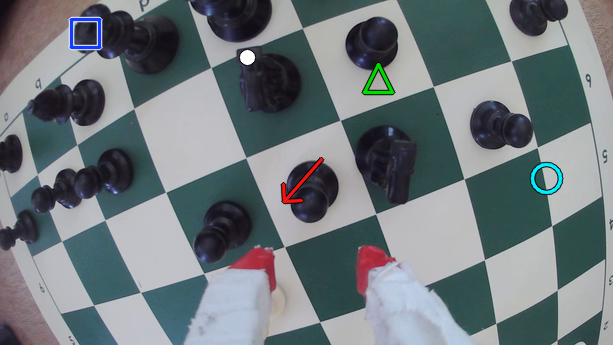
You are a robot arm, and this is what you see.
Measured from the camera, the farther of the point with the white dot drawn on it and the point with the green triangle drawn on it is the point with the green triangle drawn on it.
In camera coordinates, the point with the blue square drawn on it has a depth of 87 millimeters.
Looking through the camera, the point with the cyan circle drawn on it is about 144 millimeters away.
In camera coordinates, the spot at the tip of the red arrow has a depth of 148 millimeters.
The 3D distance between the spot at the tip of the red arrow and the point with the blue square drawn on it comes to 97 millimeters.
